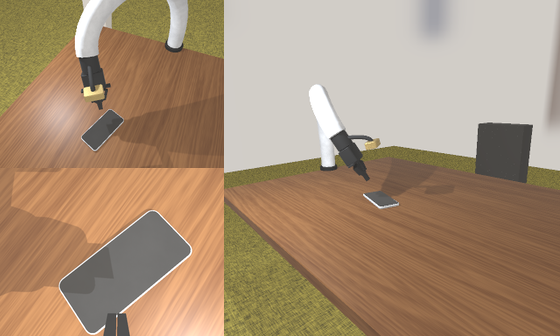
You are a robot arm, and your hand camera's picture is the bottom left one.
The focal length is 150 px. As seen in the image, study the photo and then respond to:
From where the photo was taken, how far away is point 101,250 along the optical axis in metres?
0.192

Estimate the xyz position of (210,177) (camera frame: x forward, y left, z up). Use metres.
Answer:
(0.199, -0.136, 0.103)

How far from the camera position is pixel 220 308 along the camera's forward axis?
0.551 feet

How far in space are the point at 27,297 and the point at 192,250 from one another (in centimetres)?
21.8

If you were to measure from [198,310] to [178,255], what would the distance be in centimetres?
6.6

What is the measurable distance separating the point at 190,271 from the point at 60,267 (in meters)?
0.164

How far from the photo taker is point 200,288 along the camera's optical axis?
0.573ft

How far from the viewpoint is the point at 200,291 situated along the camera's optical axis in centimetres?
17.4

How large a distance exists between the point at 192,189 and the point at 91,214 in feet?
0.473

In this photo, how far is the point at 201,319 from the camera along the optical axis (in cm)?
16.9

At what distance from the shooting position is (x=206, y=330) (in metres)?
0.166

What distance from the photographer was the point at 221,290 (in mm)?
171

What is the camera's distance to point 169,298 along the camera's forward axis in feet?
0.583

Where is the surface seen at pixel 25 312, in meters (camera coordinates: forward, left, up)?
(0.199, 0.108, -0.076)

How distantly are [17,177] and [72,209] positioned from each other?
11.1cm

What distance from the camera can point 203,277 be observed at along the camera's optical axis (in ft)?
0.579

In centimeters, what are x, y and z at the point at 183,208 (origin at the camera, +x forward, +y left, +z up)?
(19.6, -9.6, 5.9)
